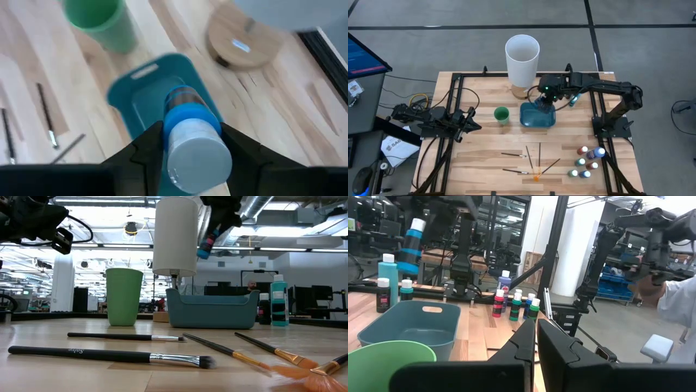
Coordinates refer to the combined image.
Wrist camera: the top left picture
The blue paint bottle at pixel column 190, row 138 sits 4 cm from the gripper's fingertips.
